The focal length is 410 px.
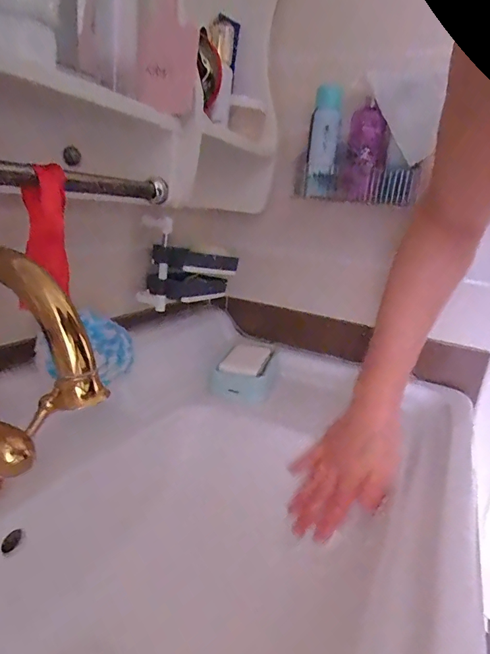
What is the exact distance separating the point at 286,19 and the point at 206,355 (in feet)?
1.735

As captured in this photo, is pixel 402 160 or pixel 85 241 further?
pixel 402 160

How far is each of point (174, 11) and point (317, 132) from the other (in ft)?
0.803

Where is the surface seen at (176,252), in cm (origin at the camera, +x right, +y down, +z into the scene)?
(-10.3, -11.2, 61.8)

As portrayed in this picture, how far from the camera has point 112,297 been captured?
0.590 m

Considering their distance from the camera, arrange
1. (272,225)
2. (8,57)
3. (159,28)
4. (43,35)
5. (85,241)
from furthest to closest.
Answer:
(272,225)
(85,241)
(159,28)
(43,35)
(8,57)

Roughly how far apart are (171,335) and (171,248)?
0.442ft

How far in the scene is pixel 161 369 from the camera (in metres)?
0.578

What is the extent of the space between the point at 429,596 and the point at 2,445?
343mm

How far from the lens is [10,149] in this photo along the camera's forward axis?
367 millimetres

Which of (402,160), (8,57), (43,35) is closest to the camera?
(8,57)

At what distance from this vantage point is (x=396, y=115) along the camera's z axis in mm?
565

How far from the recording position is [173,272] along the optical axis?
2.004 ft

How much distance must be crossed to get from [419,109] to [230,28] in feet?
0.900

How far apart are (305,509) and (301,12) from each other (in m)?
0.713

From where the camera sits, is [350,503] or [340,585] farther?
[350,503]

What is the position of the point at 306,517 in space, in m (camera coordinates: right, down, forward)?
(0.069, 0.214, 0.464)

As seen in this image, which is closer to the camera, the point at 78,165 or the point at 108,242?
the point at 78,165

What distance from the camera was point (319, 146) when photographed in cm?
60.2

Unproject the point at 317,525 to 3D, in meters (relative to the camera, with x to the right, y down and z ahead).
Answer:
(0.079, 0.217, 0.454)

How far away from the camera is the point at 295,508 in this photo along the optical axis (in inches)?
18.74

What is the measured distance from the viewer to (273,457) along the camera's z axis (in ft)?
1.715

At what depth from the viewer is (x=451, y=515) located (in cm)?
35.9
